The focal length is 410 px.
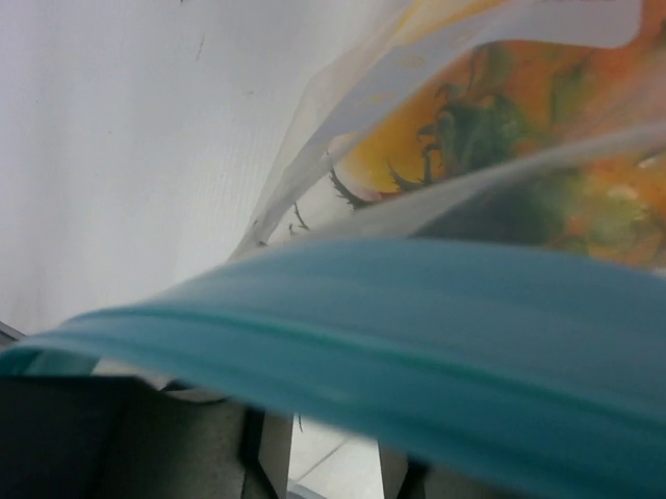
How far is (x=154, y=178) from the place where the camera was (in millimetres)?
315

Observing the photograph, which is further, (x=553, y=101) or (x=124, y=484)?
(x=553, y=101)

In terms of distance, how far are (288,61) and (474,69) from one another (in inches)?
4.49

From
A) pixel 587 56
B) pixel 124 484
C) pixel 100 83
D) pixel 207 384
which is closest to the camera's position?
pixel 124 484

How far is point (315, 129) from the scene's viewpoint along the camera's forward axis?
0.857 feet

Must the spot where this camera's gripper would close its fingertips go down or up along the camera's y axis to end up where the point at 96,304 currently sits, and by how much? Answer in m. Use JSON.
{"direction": "down", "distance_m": 0.027}

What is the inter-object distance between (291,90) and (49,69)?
21.1 cm

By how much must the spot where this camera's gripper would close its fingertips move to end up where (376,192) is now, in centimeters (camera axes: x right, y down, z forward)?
(2.6, -5.8, 10.7)

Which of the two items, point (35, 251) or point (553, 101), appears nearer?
point (553, 101)

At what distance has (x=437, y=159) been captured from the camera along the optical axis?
0.769 feet

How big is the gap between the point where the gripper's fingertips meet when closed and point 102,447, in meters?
0.116

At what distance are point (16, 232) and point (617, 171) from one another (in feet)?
1.583

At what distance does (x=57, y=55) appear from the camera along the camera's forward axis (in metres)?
0.313

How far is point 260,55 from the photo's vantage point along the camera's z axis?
262 mm

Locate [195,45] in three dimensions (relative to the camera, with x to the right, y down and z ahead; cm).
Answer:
(-9.6, -14.2, 27.4)

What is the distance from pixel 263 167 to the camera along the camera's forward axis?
283 mm

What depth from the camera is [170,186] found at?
31.2 cm

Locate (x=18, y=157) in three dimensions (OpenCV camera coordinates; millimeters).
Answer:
(-282, -85, 356)

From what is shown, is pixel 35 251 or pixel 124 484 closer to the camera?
pixel 124 484

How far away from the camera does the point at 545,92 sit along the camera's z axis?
20.5 cm

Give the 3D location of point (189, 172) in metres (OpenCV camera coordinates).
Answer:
(-0.110, -0.061, 0.303)

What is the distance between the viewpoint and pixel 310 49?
25.1 centimetres

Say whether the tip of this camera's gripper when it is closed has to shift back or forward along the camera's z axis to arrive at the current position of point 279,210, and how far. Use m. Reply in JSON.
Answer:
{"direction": "forward", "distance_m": 0.137}

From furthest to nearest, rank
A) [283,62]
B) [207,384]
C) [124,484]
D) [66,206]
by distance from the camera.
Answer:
[66,206] > [283,62] > [207,384] > [124,484]

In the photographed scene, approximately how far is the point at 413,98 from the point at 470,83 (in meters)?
0.032

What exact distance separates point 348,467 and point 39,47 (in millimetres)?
416

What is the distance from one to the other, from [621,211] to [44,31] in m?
0.413
